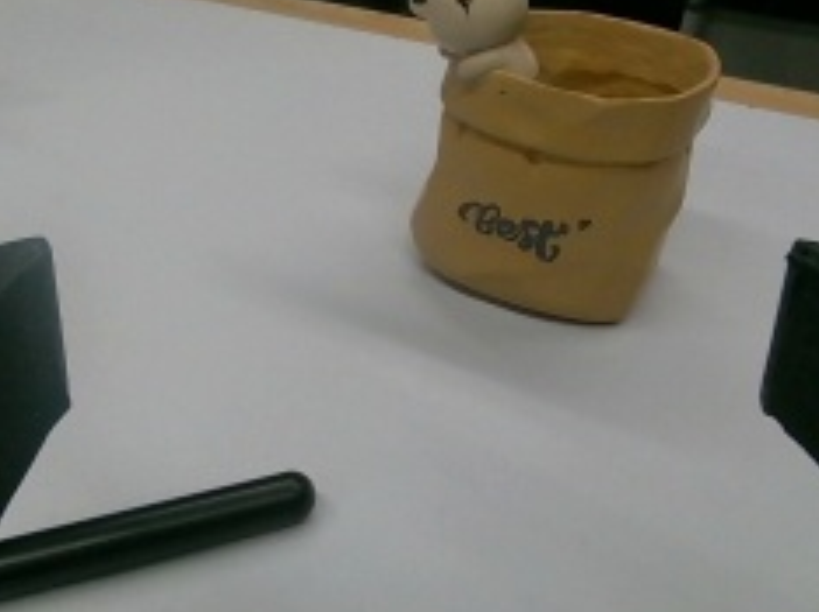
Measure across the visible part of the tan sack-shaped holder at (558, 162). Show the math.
Real size ≈ 9.9 cm
Edges: (486, 296), (572, 12)
Size in the image = √((572 − 486)² + (296 − 12)²) = 297 px
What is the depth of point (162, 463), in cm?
19.4
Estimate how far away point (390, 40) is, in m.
0.465
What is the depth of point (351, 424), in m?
0.204
